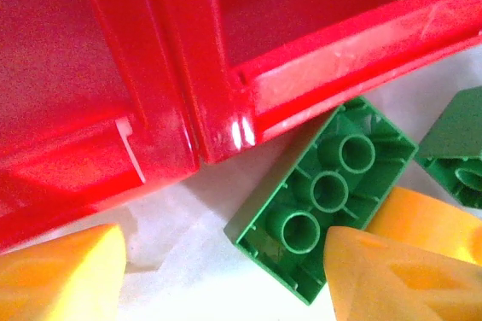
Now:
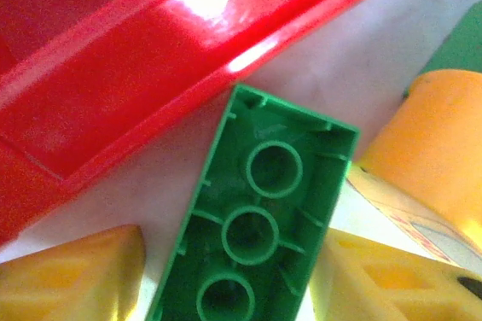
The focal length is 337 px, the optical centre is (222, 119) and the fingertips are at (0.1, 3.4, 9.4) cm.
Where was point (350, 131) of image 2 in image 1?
[411, 145]
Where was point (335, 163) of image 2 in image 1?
[392, 166]
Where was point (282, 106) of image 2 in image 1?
[374, 112]
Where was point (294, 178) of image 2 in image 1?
[369, 165]
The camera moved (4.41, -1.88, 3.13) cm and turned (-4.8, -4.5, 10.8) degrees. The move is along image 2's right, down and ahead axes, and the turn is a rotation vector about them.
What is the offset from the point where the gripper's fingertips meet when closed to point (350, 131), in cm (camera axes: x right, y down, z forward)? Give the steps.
Same point in image 1: (411, 145)
Lens distortion: small
Without the rotation = (411, 145) rotated by (4.8, 4.5, -10.8) degrees = (447, 77)
Parallax in x = 447 − 350 = 97 px
Pixels from centre = 447 − 222 = 225 px
Depth = (focal length × move right − pixels from centre × move ahead) ÷ parallax = (337 × 4.41 − 225 × 3.13) ÷ 97 = (1486.17 − 704.25) ÷ 97 = 781.92 ÷ 97 = 8.1 cm
Right of the camera = (x − centre x) × depth ÷ focal length = (350 − 222) × 8.1 ÷ 337 = 3.1 cm
Down from the camera = (y − centre y) × depth ÷ focal length = (131 − 119) × 8.1 ÷ 337 = 0.3 cm
From the fingertips = (right, down, depth) − fingertips = (3.1, 0.3, 8.1) − (0.1, 3.4, 9.4) = (3.0, -3.1, -1.3) cm
Is that point where the fingertips would close? no
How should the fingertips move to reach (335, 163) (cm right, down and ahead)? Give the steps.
Same point in image 1: (392, 166)
Lens distortion: small
Without the rotation = (392, 166) rotated by (4.8, 4.5, -10.8) degrees = (429, 103)
Parallax in x = 429 − 335 = 94 px
Pixels from centre = 429 − 222 = 207 px
Depth = (focal length × move right − pixels from centre × move ahead) ÷ parallax = (337 × 4.41 − 207 × 3.13) ÷ 94 = (1486.17 − 647.91) ÷ 94 = 838.26 ÷ 94 = 8.9 cm
Right of the camera = (x − centre x) × depth ÷ focal length = (335 − 222) × 8.9 ÷ 337 = 3.0 cm
Down from the camera = (y − centre y) × depth ÷ focal length = (163 − 119) × 8.9 ÷ 337 = 1.2 cm
From the fingertips = (right, down, depth) − fingertips = (3.0, 1.2, 8.9) − (0.1, 3.4, 9.4) = (2.9, -2.2, -0.5) cm
Is that point where the fingertips would close? no
